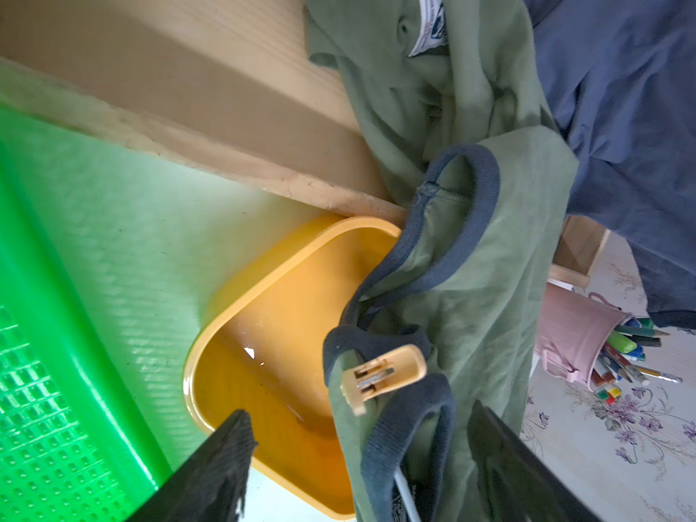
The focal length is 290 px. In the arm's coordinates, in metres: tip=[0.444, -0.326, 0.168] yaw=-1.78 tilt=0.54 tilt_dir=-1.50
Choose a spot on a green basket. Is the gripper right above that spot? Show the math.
Green basket: at (55, 452)
Where the gripper would land: (260, 270)
Error right in the image ≈ -0.137 m
Error up in the image ≈ -0.089 m
Image right, in the arm's axes = (cos(yaw), sin(yaw)) = (cos(-1.78), sin(-1.78)) = (-0.208, -0.978)
Image up, in the arm's axes = (-sin(yaw), cos(yaw)) = (0.978, -0.208)
Move = error right × image right + error up × image up = -0.137 × (-0.208, -0.978) + (-0.089) × (0.978, -0.208) = (-0.059, 0.152) m
Target = tip + move = (0.444, -0.326) + (-0.059, 0.152) = (0.385, -0.174) m
Length of the move = √((-0.059)² + 0.152²) = 0.163 m
Lined up (within 0.02 m)? 0.163 ≥ 0.02, so no
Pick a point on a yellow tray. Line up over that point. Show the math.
Yellow tray: at (252, 366)
Where the gripper would land: (260, 270)
Error right in the image ≈ -0.016 m
Error up in the image ≈ -0.076 m
Image right, in the arm's axes = (cos(yaw), sin(yaw)) = (cos(-1.78), sin(-1.78)) = (-0.208, -0.978)
Image up, in the arm's axes = (-sin(yaw), cos(yaw)) = (0.978, -0.208)
Move = error right × image right + error up × image up = -0.016 × (-0.208, -0.978) + (-0.076) × (0.978, -0.208) = (-0.071, 0.031) m
Target = tip + move = (0.444, -0.326) + (-0.071, 0.031) = (0.373, -0.295) m
Length of the move = √((-0.071)² + 0.031²) = 0.077 m
Already lined up (within 0.02 m)? 0.077 ≥ 0.02, so no
